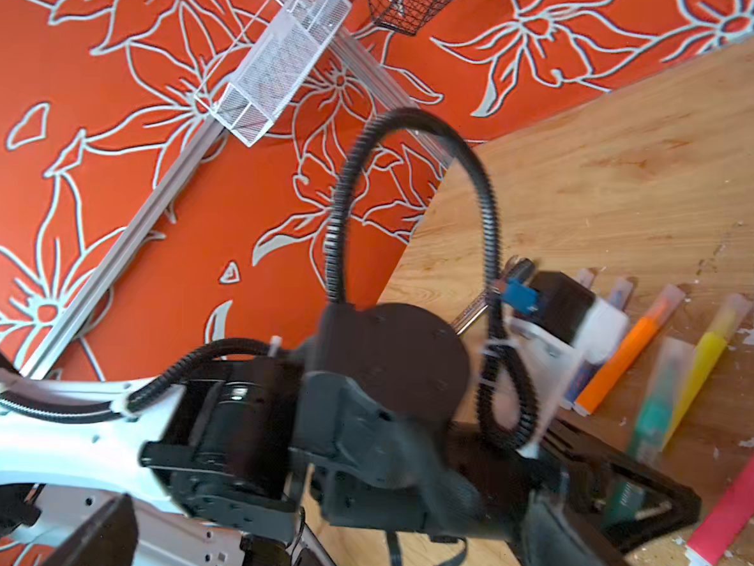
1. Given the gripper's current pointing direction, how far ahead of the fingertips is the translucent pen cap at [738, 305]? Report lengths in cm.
about 22.2 cm
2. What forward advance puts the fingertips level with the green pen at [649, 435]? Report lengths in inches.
about 7.0 in
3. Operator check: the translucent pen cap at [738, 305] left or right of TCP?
right
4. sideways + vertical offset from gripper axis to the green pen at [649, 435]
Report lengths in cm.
24.9 cm to the right; 16.8 cm down
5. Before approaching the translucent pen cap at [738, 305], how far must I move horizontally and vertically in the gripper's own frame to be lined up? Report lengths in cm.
32.1 cm to the right; 8.5 cm down
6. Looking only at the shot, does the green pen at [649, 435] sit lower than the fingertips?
no
